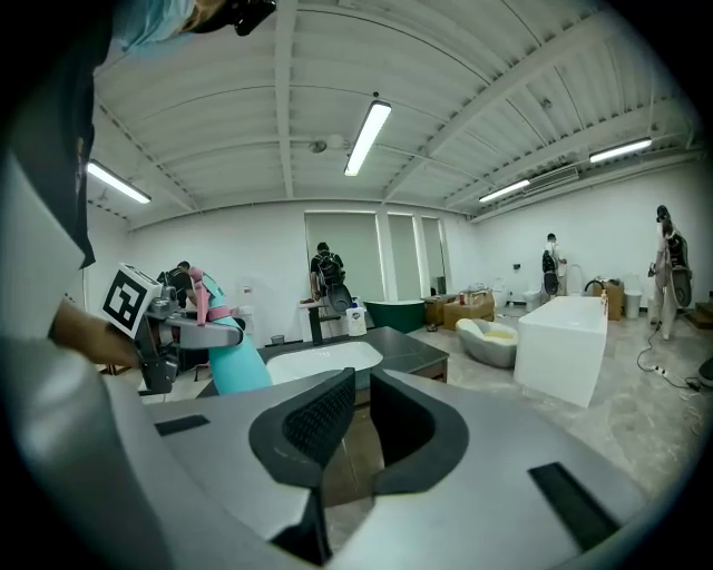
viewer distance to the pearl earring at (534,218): not visible
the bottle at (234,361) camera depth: 0.6 ft
